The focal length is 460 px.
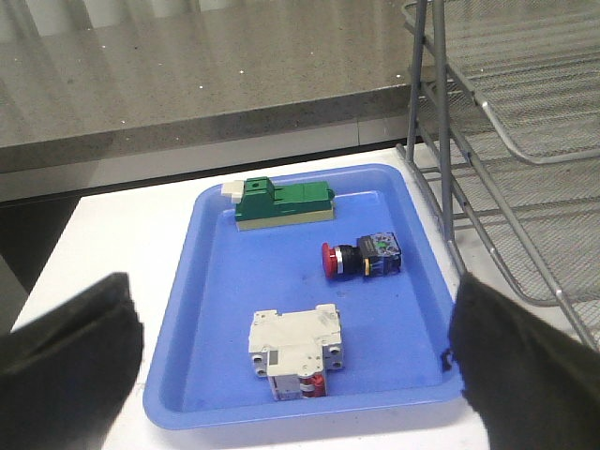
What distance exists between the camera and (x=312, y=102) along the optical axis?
24.44 inches

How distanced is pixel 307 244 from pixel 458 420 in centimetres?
24.0

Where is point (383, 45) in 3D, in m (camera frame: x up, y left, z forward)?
(0.257, -0.134, 0.746)

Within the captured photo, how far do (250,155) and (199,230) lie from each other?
0.177 metres

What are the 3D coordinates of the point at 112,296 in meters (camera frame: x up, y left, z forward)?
(-0.017, 0.035, 0.086)

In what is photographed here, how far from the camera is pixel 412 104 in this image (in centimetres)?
53.9

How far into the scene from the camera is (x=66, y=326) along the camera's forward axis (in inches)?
2.91

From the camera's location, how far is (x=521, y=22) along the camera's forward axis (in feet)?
1.812

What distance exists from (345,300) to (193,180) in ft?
1.075

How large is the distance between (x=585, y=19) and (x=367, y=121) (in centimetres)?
27.8

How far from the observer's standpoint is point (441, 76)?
409 millimetres

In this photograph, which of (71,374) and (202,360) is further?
(202,360)

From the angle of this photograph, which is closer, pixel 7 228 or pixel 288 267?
pixel 288 267

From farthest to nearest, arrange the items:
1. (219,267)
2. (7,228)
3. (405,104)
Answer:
(7,228) → (405,104) → (219,267)

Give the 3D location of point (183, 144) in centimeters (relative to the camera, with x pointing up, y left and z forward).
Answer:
(8.4, 16.5, 64.8)

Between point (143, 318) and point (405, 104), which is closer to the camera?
point (143, 318)

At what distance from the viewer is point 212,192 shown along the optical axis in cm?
58.1

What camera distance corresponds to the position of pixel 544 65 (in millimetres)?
456

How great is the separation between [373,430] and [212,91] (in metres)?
0.517

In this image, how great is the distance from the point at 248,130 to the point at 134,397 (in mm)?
369

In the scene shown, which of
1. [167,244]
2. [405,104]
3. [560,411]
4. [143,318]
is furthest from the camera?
[405,104]

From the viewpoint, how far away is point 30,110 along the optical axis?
0.728 metres

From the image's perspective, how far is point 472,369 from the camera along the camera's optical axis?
93 millimetres
